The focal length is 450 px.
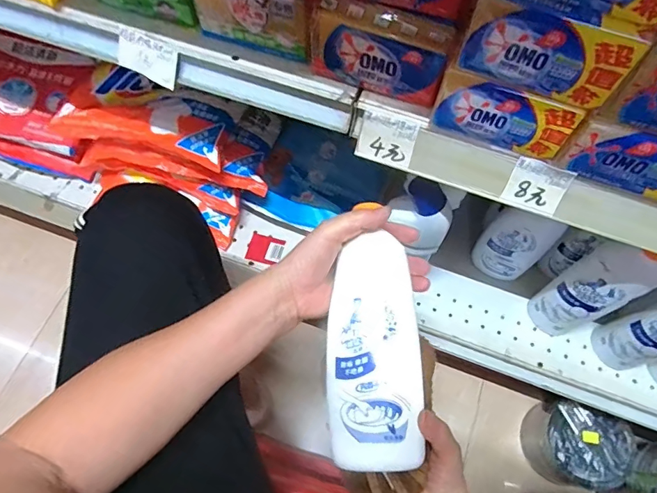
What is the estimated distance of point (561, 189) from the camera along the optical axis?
1.297 feet

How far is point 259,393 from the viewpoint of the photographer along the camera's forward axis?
2.571ft

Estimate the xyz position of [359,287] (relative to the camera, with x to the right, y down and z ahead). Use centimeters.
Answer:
(2.7, 3.6, 38.7)

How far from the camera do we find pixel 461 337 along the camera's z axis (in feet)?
2.145

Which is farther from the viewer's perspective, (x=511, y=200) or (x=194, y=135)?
(x=194, y=135)

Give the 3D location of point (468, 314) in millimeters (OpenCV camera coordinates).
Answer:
(212, 103, 665)

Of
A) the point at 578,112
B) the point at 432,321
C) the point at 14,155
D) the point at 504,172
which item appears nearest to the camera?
the point at 578,112

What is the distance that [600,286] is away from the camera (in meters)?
0.520

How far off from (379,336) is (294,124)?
16.56 inches

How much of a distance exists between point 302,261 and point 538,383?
45.5 cm

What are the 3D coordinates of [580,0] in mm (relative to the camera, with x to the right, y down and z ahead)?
(151, -148, 271)

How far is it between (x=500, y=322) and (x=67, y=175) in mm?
741

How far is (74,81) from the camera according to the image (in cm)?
74.0

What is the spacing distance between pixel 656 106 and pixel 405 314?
0.236m

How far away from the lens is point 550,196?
0.403 metres

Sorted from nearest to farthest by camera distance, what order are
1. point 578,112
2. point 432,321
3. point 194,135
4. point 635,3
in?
point 635,3, point 578,112, point 194,135, point 432,321

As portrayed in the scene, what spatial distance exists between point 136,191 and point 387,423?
1.052 ft

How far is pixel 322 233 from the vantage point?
38.3 cm

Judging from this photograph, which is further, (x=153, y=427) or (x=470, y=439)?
(x=470, y=439)

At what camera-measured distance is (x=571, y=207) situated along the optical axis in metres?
0.438

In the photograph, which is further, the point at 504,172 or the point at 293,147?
the point at 293,147

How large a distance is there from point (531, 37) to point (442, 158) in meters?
0.136

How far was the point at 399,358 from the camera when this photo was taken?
14.57 inches
